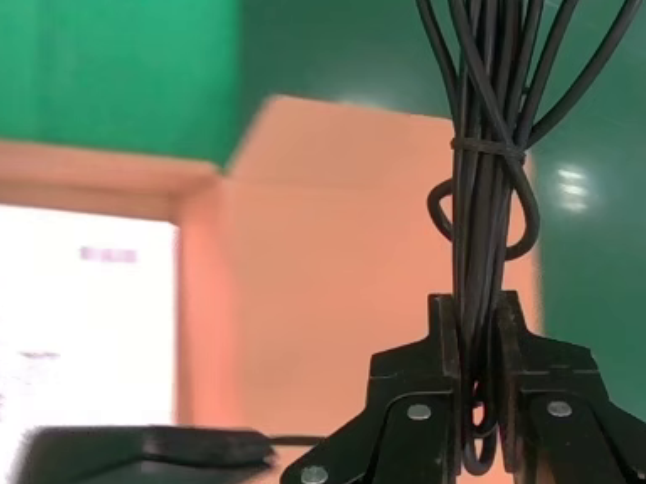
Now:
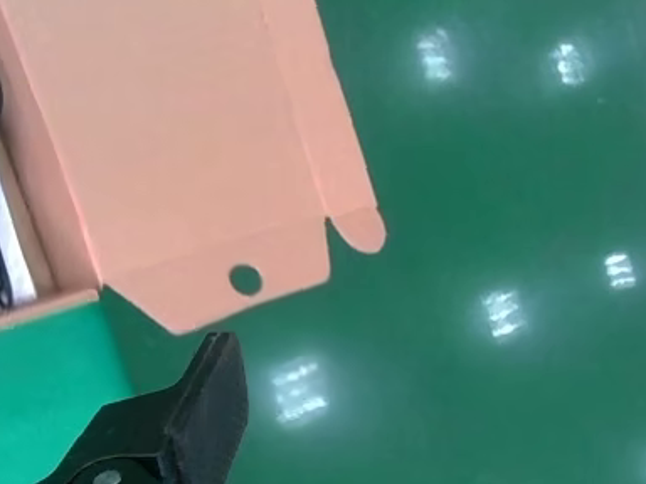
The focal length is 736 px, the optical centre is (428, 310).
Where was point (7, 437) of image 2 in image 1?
out of view
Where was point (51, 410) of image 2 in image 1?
out of view
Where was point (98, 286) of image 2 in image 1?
out of view
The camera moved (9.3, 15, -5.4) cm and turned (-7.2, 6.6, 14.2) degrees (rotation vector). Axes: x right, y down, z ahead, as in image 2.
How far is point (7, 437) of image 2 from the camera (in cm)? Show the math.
Match in image 1: out of view, so can't triangulate
Depth: about 43.1 cm
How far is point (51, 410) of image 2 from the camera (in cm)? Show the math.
Match in image 1: out of view, so can't triangulate
Depth: about 45.2 cm
